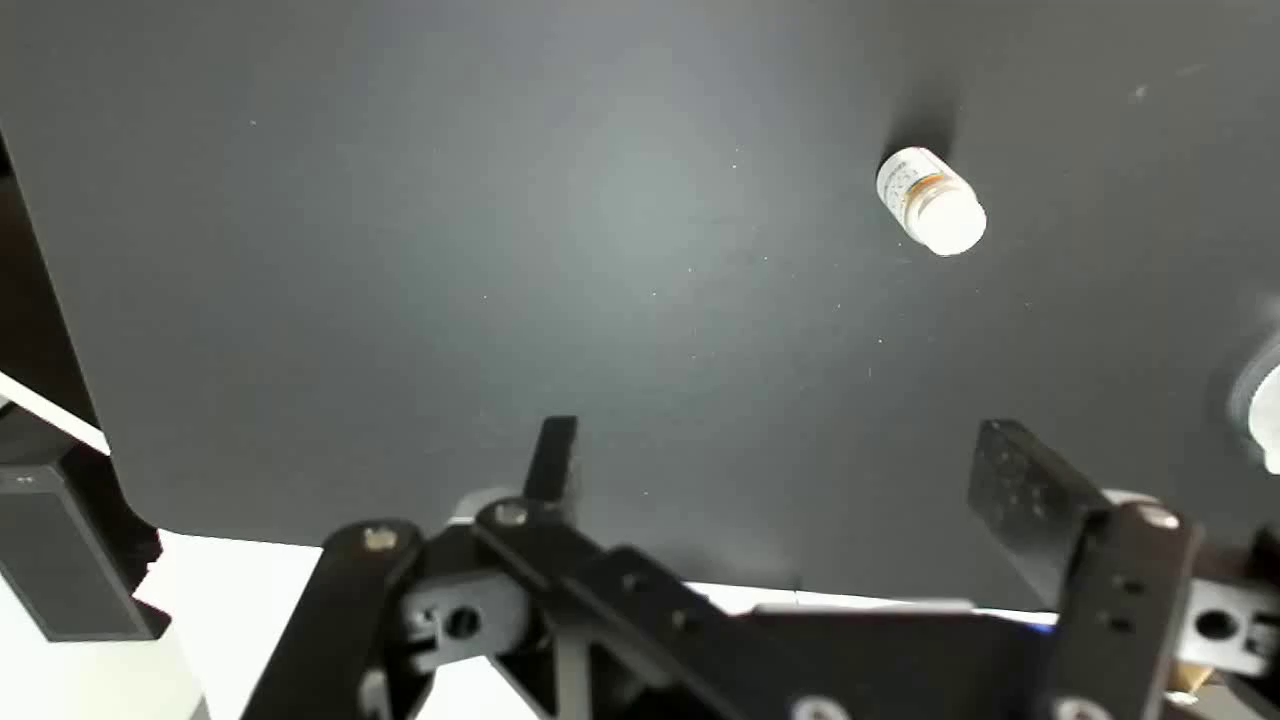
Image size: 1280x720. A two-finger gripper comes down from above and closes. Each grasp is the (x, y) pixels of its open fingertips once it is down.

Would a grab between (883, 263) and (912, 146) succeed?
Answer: No

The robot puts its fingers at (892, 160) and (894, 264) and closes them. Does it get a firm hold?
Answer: No

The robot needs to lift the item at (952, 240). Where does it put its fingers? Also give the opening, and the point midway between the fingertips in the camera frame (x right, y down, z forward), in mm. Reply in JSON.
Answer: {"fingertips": [[897, 242], [977, 173]], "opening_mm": 69, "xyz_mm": [207, -110, 519]}

